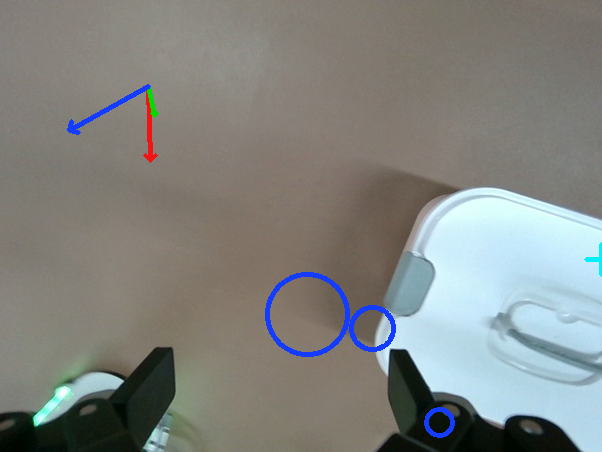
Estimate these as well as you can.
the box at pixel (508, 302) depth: 36.3cm
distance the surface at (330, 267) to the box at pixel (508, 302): 24.4cm
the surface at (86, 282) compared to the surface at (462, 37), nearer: the surface at (462, 37)
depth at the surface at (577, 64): 44.0cm
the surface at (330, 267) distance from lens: 54.1cm
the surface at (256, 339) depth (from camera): 58.6cm
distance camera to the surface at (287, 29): 47.0cm
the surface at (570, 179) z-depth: 47.2cm
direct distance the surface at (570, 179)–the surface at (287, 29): 41.7cm
